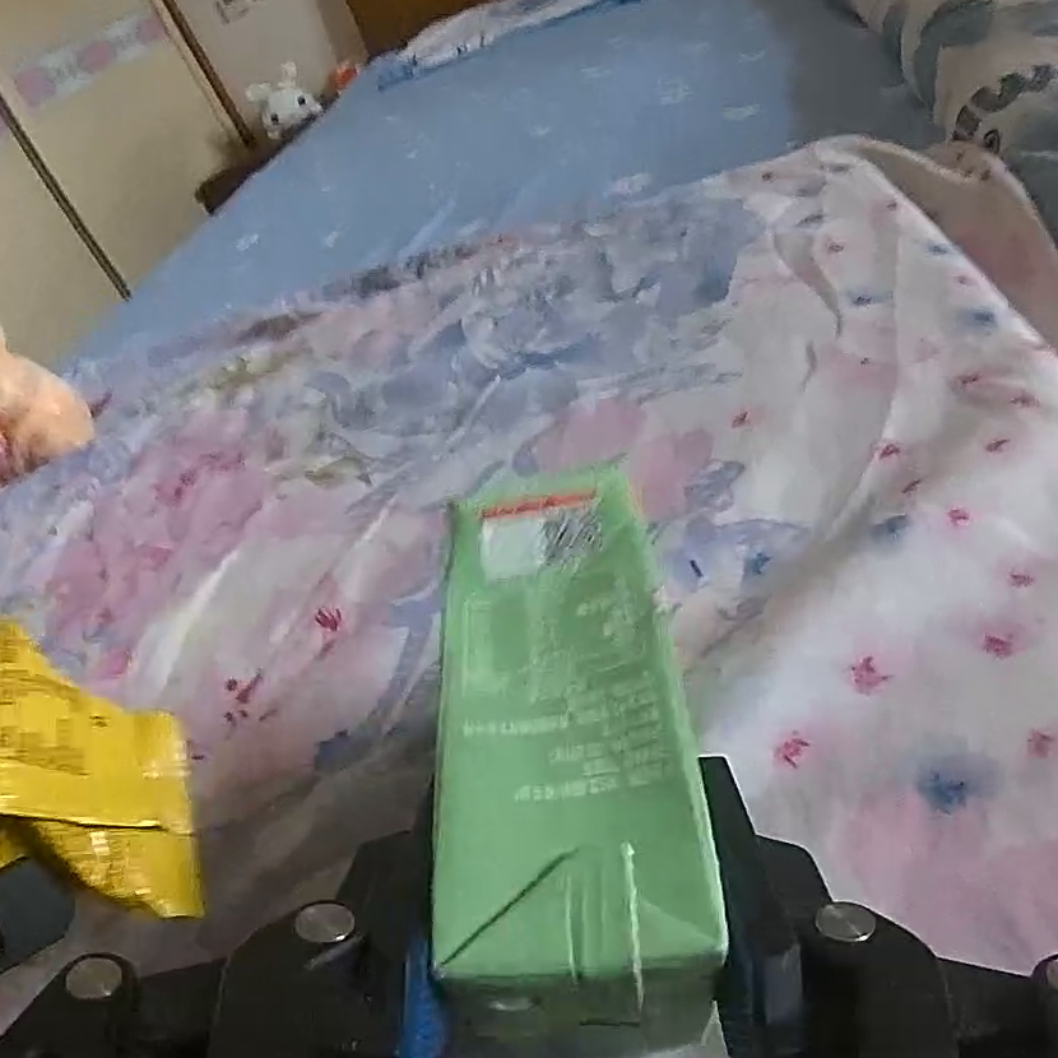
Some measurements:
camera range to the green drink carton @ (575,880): 0.084 meters.
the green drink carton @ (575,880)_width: 0.033 meters.
